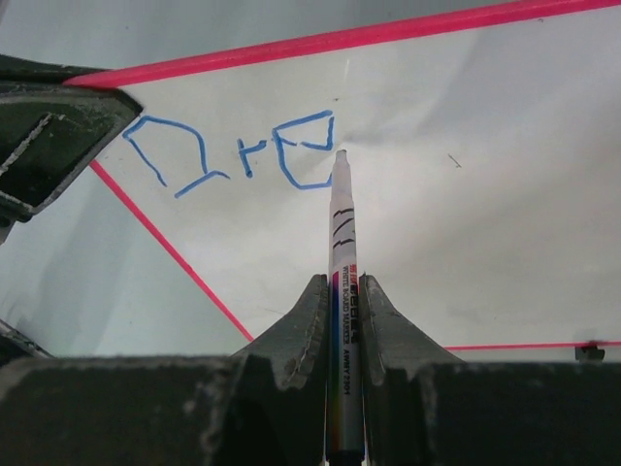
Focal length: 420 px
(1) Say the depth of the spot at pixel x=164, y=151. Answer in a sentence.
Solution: The spot at pixel x=164, y=151 sits about 21.9 centimetres away.
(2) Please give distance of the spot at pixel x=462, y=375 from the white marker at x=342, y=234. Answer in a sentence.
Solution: My estimate is 12.4 centimetres.
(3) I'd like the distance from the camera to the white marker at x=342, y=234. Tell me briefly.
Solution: Approximately 15.5 centimetres.
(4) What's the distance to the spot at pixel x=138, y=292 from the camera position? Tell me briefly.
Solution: Approximately 47.0 centimetres.
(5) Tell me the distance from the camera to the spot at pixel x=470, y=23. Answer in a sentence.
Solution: It's roughly 14.8 centimetres from the lens.
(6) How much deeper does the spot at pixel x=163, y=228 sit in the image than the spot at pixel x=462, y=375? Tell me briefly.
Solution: by 24.1 centimetres
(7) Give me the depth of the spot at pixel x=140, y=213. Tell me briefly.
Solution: Around 26.3 centimetres.
